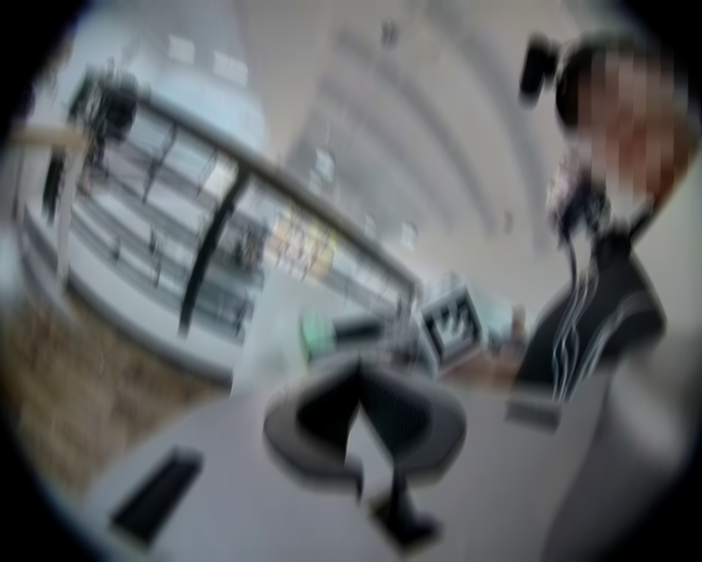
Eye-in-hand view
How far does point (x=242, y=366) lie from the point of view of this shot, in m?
~0.17m
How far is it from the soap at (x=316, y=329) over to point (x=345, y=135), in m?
~5.30m
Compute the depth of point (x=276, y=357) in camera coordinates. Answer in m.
~0.19m
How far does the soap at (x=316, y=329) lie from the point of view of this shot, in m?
~0.20m
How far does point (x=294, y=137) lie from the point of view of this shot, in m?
~4.42m
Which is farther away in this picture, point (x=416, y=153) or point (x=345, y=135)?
point (x=345, y=135)
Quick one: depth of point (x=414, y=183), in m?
~4.18m
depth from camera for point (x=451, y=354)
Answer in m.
~0.14m
